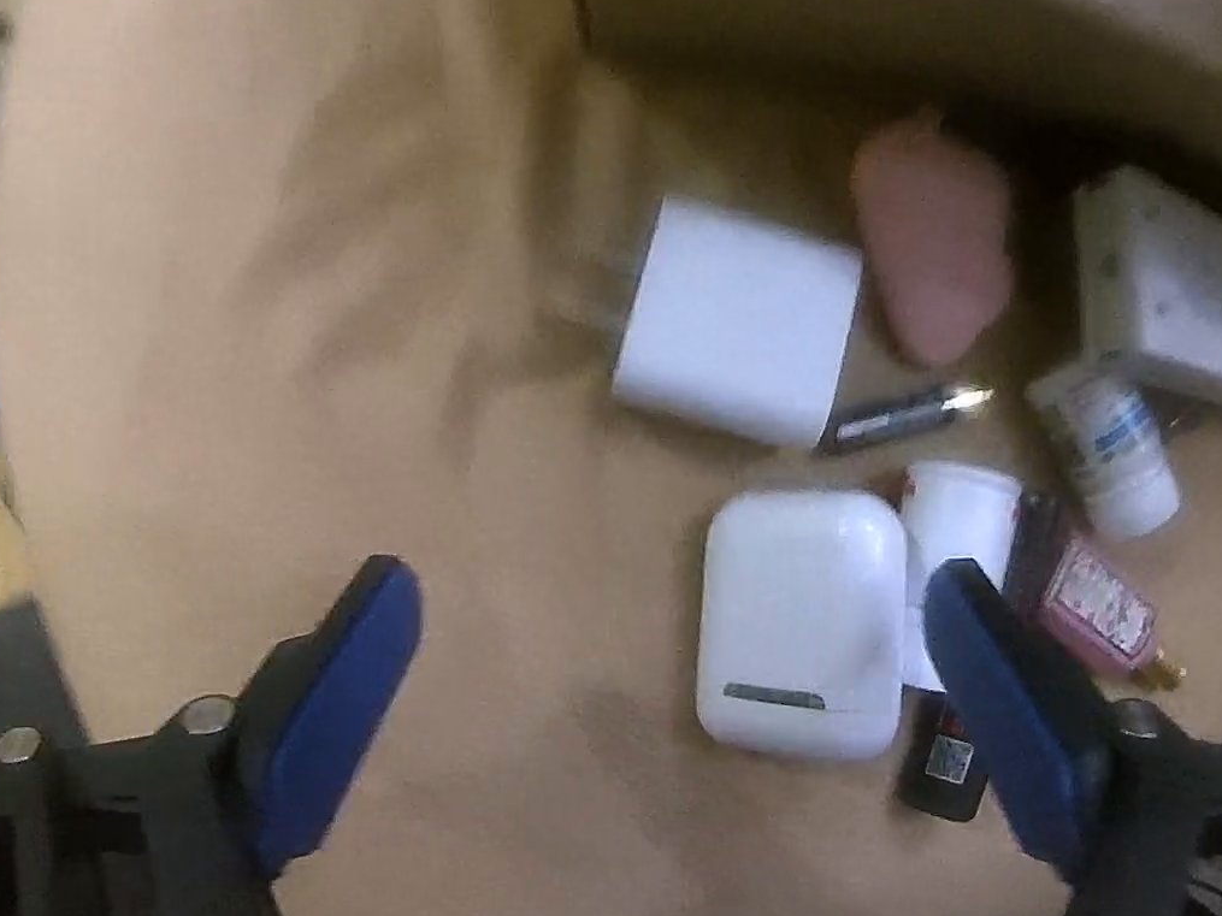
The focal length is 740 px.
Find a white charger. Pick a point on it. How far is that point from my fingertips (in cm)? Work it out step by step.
Where the fingertips would meet: pixel (670, 553), depth ~ 13.1 cm
White charger: pixel (742, 325), depth ~ 14.0 cm
Ahead = object depth - fingertip depth = 14.0 - 13.1 = 0.9 cm
Right of the fingertips ~ 1.4 cm
Down from the fingertips ~ -4.1 cm
Total distance = sqrt(ahead**2 + right**2 + down**2) = sqrt(0.9**2 + 1.4**2 + (-4.1)**2) = 4.4 cm
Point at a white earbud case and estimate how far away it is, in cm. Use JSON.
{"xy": [793, 625], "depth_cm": 13.6}
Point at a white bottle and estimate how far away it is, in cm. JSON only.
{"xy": [1101, 445], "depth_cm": 15.5}
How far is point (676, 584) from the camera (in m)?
0.153
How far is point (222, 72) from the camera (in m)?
0.152
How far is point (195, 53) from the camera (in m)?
0.152
